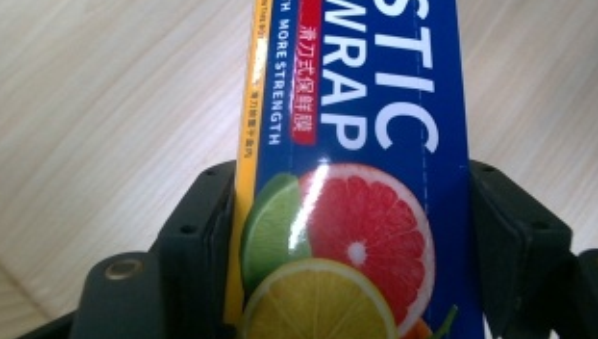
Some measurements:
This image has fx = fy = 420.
closest to lens, the box at column 358, row 222 or the spot at pixel column 185, row 78: the box at column 358, row 222
